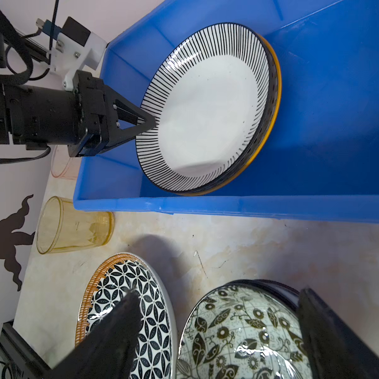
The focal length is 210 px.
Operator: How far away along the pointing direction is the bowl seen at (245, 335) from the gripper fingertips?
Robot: around 3.9 centimeters
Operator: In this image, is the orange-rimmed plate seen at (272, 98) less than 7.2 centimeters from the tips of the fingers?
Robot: no
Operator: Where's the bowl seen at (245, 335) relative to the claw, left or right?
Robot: right
